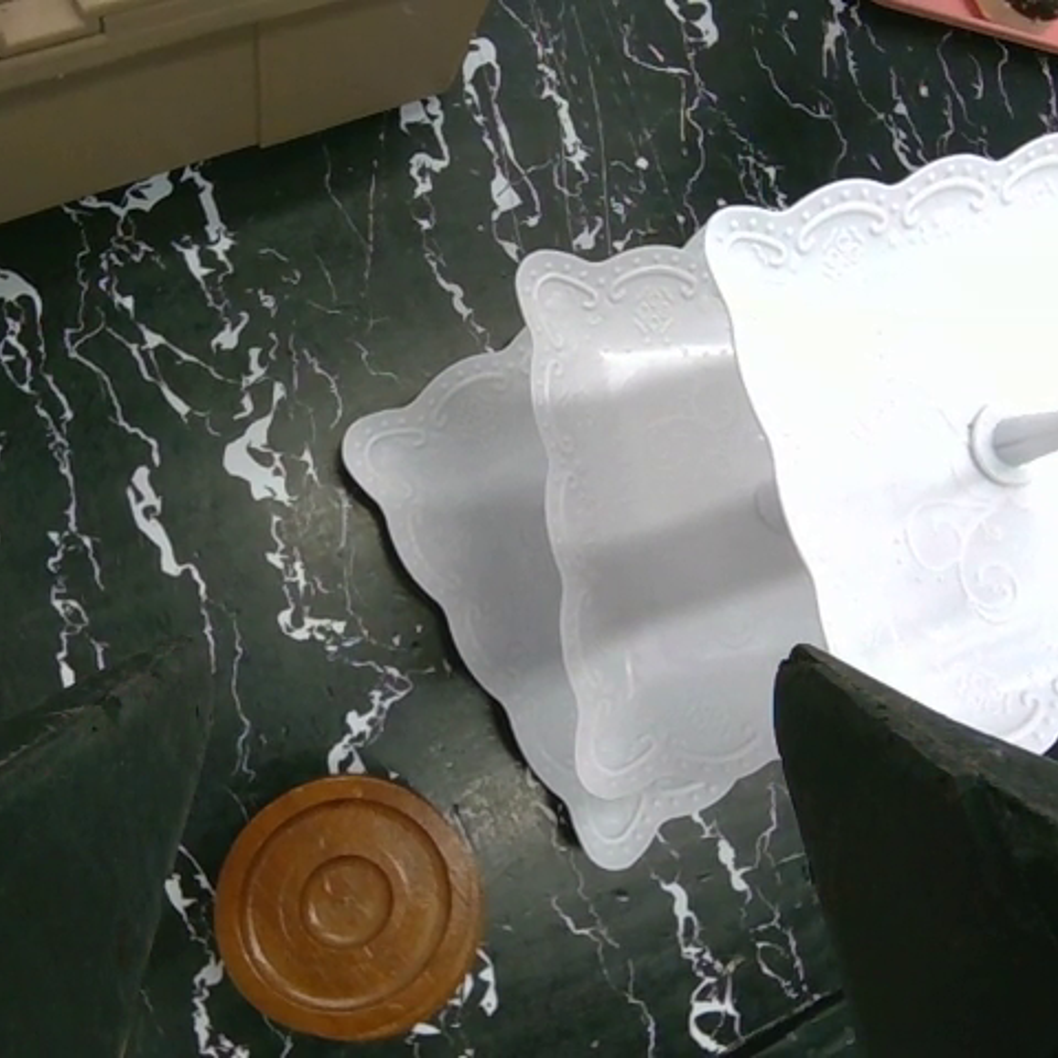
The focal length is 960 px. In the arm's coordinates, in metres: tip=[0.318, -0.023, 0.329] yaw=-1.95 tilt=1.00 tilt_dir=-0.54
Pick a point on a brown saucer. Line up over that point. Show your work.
Brown saucer: pixel (347, 891)
Going straight down, the gripper lands at: (332, 641)
Error right in the image ≈ 0.006 m
Error up in the image ≈ -0.107 m
Image right, in the arm's axes = (cos(yaw), sin(yaw)) = (cos(-1.95), sin(-1.95)) = (-0.370, -0.929)
Image up, in the arm's axes = (-sin(yaw), cos(yaw)) = (0.929, -0.370)
Move = error right · image right + error up · image up = 0.006 · (-0.370, -0.929) + (-0.107) · (0.929, -0.370) = (-0.102, 0.034) m
Goal = tip + move = (0.318, -0.023) + (-0.102, 0.034) = (0.216, 0.011) m
Distance to move = √((-0.102)² + 0.034²) = 0.108 m
Lined up before moving (within 0.02 m)? 0.108 ≥ 0.02, so no
